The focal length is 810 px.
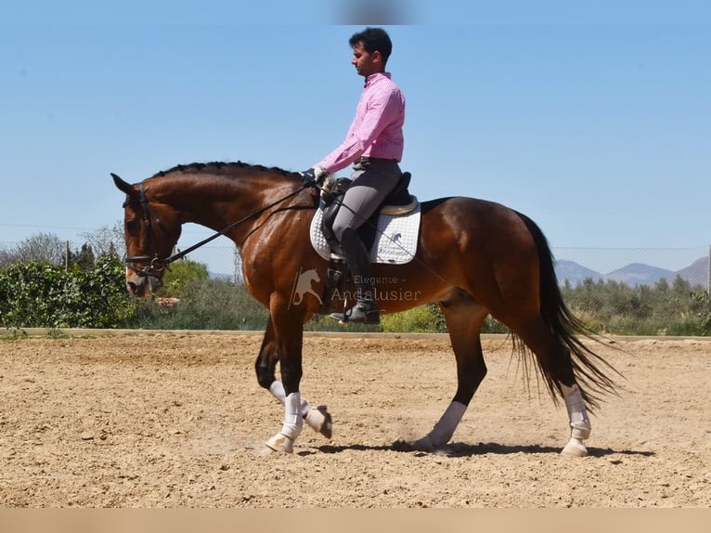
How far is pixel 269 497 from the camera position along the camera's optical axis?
16.3ft

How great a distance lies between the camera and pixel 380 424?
7.98 metres

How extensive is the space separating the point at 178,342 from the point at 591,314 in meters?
9.29

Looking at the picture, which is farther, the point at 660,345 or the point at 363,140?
the point at 660,345

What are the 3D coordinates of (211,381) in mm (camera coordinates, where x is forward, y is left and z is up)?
(10305, 1841, -1462)

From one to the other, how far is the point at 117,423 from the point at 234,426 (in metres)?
1.07

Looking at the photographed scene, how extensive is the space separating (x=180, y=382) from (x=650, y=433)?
18.3 feet

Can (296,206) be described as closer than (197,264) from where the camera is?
Yes

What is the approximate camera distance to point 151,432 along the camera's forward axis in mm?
7152

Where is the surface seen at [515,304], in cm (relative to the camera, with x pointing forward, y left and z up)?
(651, -129, -30)

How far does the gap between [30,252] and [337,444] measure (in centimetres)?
1458

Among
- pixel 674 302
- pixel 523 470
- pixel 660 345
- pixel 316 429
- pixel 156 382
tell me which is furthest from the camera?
pixel 674 302

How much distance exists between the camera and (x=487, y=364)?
11.9 meters

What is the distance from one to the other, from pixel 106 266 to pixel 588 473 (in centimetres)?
1263

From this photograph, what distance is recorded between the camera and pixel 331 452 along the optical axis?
656 centimetres

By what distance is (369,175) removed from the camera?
6.59 m

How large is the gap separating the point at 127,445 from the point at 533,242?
371 cm

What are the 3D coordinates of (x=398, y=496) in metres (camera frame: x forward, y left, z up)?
(5.00, -0.27, -1.42)

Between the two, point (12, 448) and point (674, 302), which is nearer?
point (12, 448)

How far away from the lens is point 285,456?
20.7 ft

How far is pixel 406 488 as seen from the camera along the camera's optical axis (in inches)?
205

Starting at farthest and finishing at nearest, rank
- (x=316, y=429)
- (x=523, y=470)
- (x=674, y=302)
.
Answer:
(x=674, y=302) → (x=316, y=429) → (x=523, y=470)

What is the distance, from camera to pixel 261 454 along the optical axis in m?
6.34
